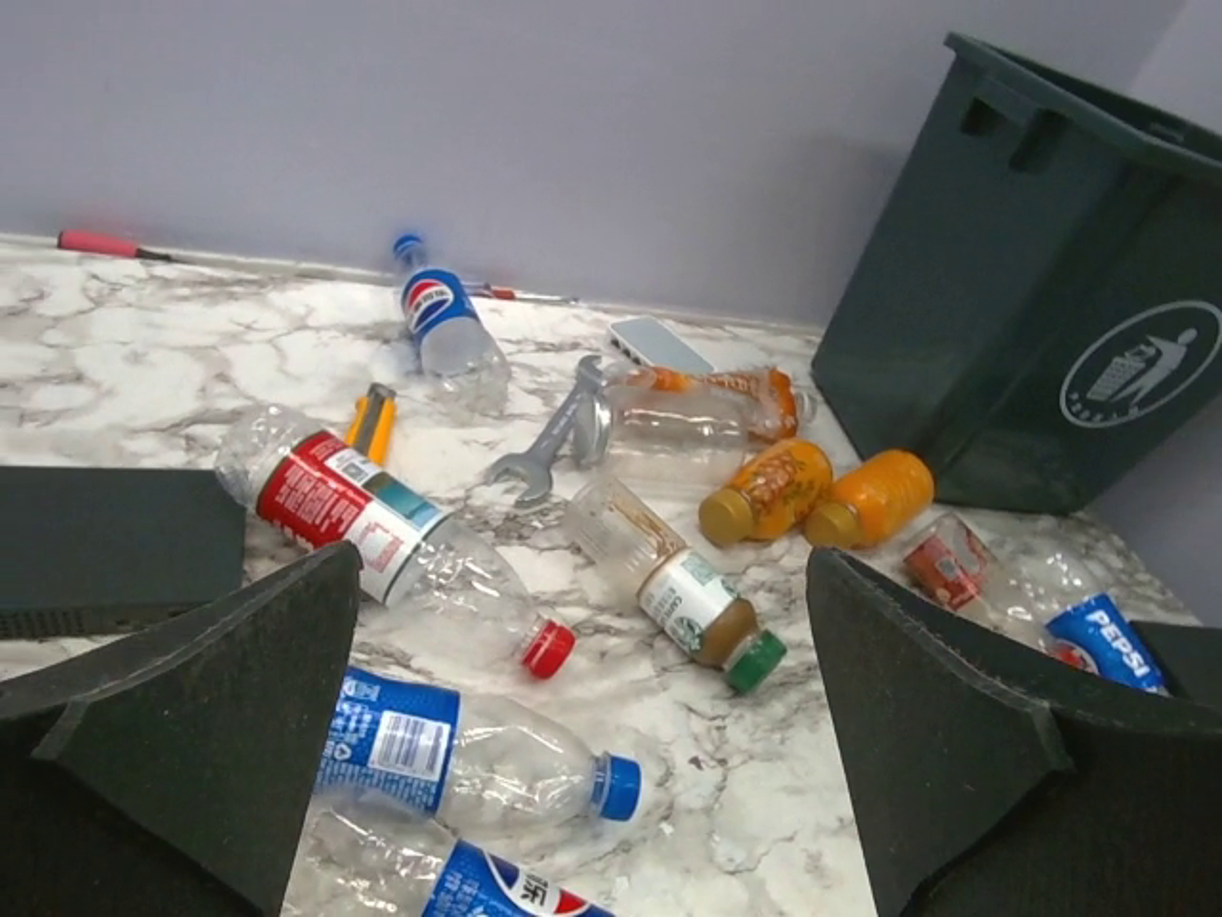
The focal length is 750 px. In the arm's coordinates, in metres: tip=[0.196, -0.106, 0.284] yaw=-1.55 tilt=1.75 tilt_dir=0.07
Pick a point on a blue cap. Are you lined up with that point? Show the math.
Blue cap: at (617, 778)
Spot straight below the gripper: below the image
Error right in the image ≈ 0.079 m
Error up in the image ≈ 0.084 m
Image right, in the arm's axes = (cos(yaw), sin(yaw)) = (cos(-1.55), sin(-1.55)) = (0.021, -1.000)
Image up, in the arm's axes = (-sin(yaw), cos(yaw)) = (1.000, 0.021)
Move = error right × image right + error up × image up = 0.079 × (0.021, -1.000) + 0.084 × (1.000, 0.021) = (0.086, -0.077) m
Target = tip + move = (0.196, -0.106) + (0.086, -0.077) = (0.282, -0.183) m
Length of the move = √(0.086² + (-0.077)²) = 0.115 m
Lined up (within 0.02 m)? 0.115 ≥ 0.02, so no
